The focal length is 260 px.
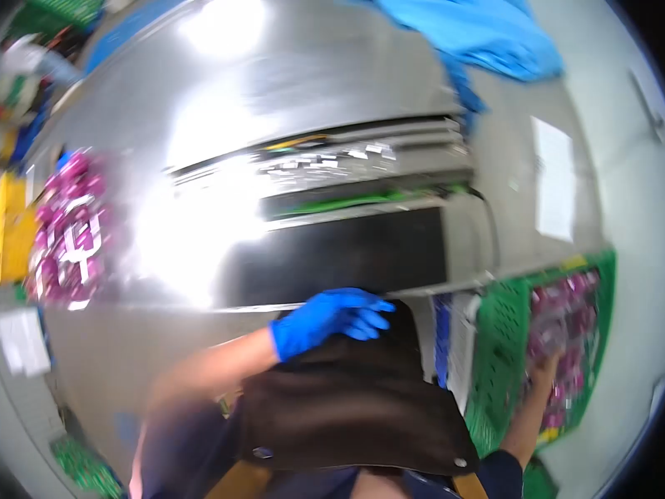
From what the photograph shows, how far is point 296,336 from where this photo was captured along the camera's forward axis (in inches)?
12.34

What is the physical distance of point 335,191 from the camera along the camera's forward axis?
35.8 cm

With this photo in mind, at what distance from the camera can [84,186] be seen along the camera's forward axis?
489mm

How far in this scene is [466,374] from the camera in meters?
0.733

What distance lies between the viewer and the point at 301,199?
1.213 ft

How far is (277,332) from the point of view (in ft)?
1.011

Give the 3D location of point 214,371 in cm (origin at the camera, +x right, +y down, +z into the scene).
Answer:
(-14.9, 16.1, 28.1)

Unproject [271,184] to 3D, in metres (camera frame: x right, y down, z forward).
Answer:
(-0.088, -0.096, 0.360)

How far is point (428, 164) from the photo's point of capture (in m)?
0.327

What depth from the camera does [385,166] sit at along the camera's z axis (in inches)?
13.06

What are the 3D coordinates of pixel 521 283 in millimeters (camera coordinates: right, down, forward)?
(400, 72, 425)

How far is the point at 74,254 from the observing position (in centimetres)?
48.2
